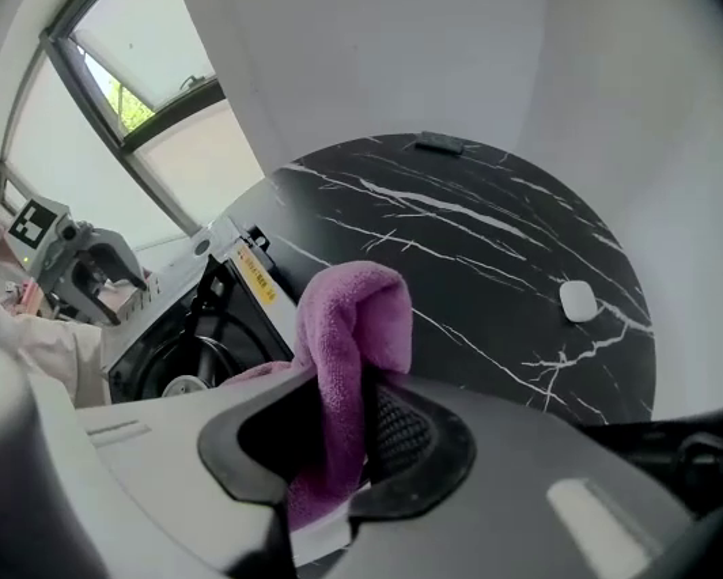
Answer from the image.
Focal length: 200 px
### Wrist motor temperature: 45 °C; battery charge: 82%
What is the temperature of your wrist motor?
My wrist motor is at 45 °C.

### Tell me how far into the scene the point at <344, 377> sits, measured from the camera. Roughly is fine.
Approx. 87 millimeters

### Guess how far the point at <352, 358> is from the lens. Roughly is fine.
Approx. 90 millimeters

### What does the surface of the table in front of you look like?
It is a rounded black tabletop with white marble-like veins.

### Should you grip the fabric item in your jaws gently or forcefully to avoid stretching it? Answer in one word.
Gently

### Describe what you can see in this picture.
A gripper holds a purple towel-like cloth near a black marbled table with a small white object on it, with a black and silver appliance-like item, another gripper and a window to the left.

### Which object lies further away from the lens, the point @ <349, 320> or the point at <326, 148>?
The point at <326, 148>

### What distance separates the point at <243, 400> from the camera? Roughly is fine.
Approx. 64 millimeters

